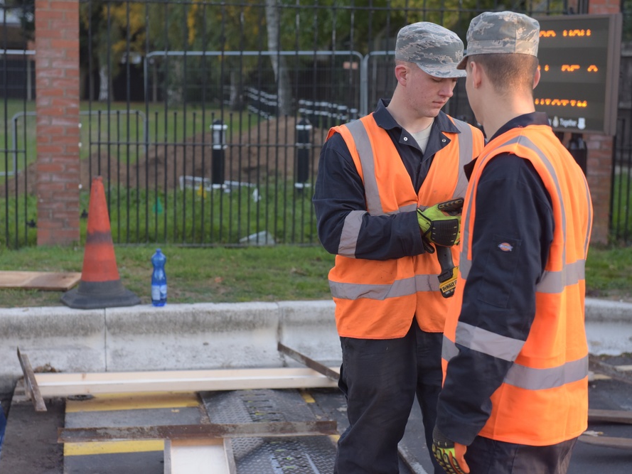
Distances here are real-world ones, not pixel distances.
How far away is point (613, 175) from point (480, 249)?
26.0 feet

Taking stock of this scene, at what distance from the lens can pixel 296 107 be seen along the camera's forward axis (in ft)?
34.8

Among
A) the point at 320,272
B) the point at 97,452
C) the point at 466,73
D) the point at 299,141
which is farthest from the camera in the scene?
the point at 299,141

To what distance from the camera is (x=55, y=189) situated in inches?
360

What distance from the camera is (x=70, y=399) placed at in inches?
228

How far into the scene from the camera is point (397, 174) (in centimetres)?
356

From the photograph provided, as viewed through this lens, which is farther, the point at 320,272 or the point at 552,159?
the point at 320,272

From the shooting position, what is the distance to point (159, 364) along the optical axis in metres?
6.41

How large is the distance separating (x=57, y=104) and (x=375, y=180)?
629 cm

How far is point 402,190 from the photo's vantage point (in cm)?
357

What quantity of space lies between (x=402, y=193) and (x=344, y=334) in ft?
2.11

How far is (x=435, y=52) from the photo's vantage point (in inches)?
137

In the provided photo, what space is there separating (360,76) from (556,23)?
635 centimetres

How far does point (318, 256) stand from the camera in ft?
29.8

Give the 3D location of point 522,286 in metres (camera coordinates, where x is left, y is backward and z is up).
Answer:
(-0.60, -2.50, -0.15)

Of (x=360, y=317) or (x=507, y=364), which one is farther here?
(x=360, y=317)

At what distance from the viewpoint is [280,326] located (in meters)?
6.70

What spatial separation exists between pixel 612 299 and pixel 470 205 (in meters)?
5.22

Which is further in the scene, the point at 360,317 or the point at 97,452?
the point at 97,452

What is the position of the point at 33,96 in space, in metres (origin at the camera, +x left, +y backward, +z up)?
(10.60, -32.16, 5.27)

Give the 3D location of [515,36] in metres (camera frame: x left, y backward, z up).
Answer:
(-0.62, -2.65, 0.62)

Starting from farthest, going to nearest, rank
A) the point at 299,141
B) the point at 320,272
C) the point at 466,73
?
the point at 299,141 → the point at 320,272 → the point at 466,73

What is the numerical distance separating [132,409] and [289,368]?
1.13 meters
